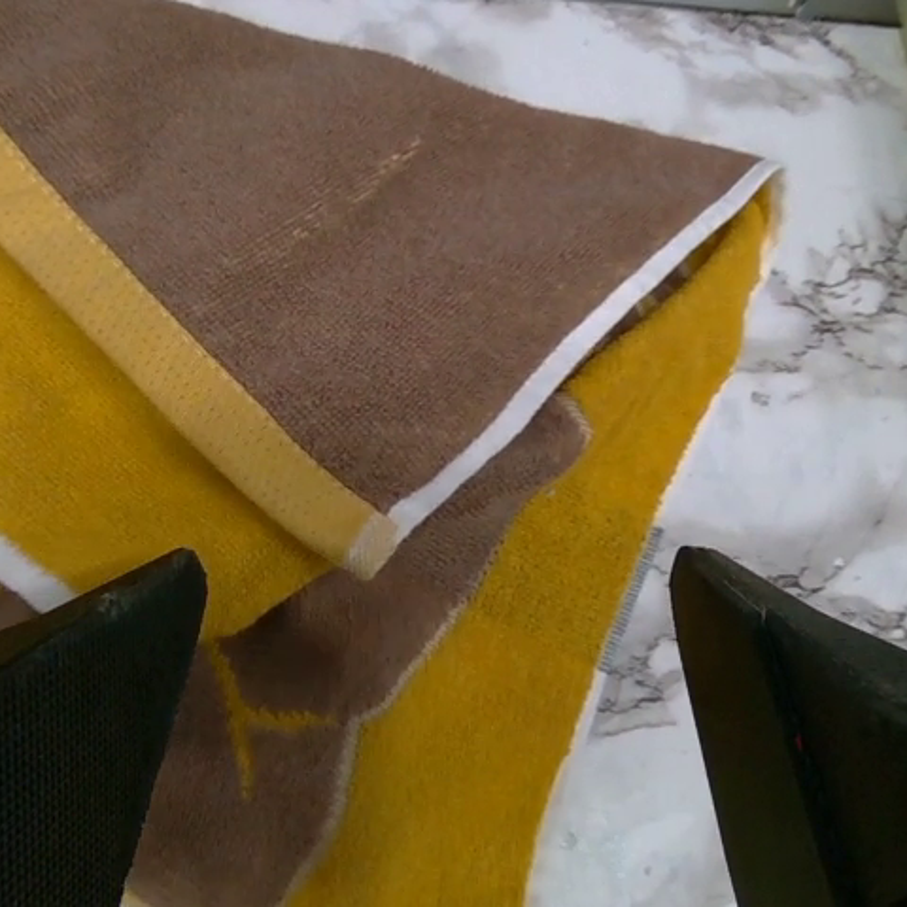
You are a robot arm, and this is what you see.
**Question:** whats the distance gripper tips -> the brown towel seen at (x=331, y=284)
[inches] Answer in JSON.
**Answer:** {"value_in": 2.8}

